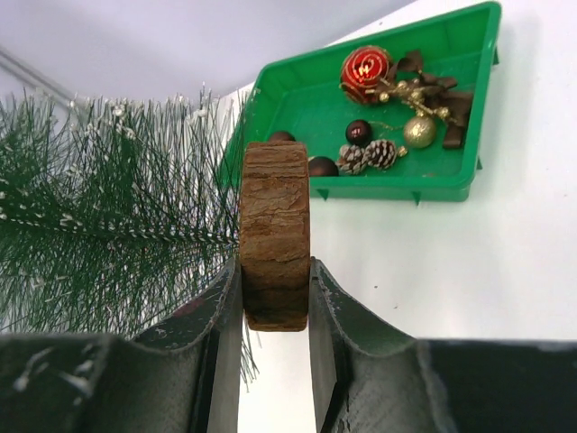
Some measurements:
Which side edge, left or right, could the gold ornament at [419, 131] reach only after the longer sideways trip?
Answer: left
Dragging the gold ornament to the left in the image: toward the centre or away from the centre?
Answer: toward the centre
